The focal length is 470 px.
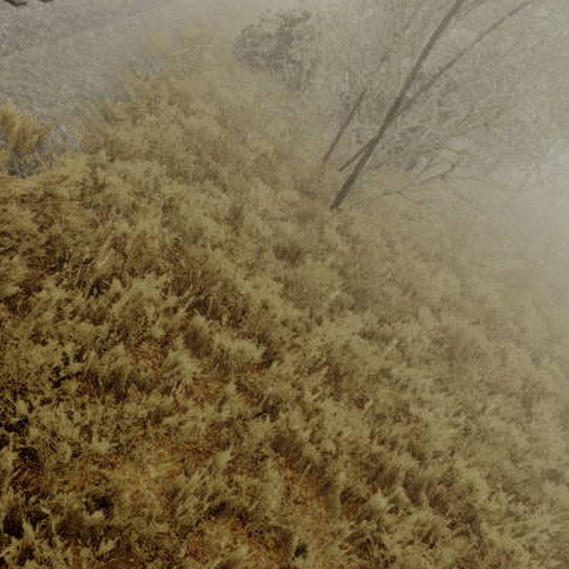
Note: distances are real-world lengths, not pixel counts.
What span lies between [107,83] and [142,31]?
159 inches

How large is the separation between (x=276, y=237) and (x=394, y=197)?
5.60 m

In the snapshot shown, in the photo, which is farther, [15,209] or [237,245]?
[237,245]

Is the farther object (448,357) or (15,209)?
(448,357)

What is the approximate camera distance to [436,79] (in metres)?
8.84

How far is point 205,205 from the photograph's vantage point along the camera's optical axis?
605 cm

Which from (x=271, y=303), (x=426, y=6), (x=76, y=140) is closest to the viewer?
(x=271, y=303)

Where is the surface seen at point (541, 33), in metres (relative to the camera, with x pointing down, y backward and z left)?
(-8.85, -16.70, -9.17)

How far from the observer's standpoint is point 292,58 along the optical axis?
1441 cm

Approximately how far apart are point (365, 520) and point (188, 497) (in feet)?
4.88

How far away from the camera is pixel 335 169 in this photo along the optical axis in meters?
10.6

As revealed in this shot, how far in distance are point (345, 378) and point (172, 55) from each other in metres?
8.86

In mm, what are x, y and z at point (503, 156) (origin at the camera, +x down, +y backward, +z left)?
(-5294, -19423, -9167)

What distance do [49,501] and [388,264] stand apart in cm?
649

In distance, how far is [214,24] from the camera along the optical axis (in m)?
15.3

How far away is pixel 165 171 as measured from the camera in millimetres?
6154

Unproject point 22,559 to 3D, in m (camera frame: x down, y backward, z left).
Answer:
(1.48, -2.57, 1.39)

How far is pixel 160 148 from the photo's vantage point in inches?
270

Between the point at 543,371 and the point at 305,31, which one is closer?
the point at 543,371

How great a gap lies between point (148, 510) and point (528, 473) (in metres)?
4.29

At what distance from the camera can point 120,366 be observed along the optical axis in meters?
3.69

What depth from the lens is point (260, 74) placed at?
1408cm

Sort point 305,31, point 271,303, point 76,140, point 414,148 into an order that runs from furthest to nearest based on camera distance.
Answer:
point 305,31 > point 414,148 > point 76,140 > point 271,303
